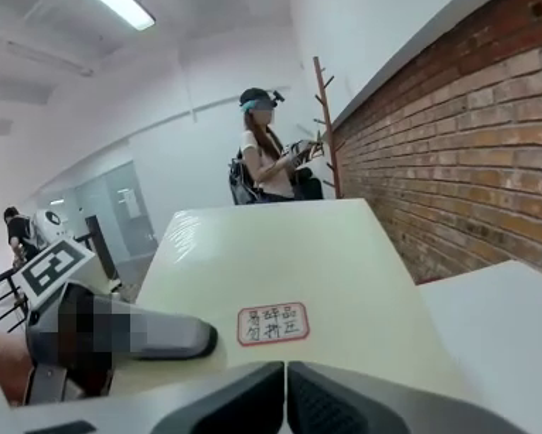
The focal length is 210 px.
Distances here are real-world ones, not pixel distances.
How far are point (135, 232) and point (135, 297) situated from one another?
3.503 feet

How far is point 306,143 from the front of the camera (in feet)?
3.681

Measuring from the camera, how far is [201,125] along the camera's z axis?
105.86 inches

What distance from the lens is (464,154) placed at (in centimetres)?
56.4

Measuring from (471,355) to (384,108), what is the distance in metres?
1.268

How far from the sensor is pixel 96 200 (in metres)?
3.053

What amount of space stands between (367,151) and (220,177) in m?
1.879

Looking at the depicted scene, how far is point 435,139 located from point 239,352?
989 mm

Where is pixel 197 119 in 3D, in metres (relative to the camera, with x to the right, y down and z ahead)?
(-0.953, -1.289, 2.676)

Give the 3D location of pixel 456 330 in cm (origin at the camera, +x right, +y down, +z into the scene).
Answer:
(32.4, 18.4, 25.7)

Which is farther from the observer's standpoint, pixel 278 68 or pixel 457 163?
pixel 278 68

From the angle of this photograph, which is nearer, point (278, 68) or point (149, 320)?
point (149, 320)

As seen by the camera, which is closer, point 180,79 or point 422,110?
point 422,110

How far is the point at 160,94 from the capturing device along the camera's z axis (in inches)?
103.24

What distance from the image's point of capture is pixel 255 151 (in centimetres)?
124.8

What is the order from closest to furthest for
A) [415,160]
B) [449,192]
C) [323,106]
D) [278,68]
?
1. [449,192]
2. [415,160]
3. [323,106]
4. [278,68]

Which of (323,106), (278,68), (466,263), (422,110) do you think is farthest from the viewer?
(278,68)

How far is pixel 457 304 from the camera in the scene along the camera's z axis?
313 millimetres

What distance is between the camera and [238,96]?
102.07 inches

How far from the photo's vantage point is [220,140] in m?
2.709

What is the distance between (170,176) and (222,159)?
78.0cm

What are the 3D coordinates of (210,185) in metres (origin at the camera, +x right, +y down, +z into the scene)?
(-0.801, -0.422, 2.803)

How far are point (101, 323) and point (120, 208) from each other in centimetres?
370.6
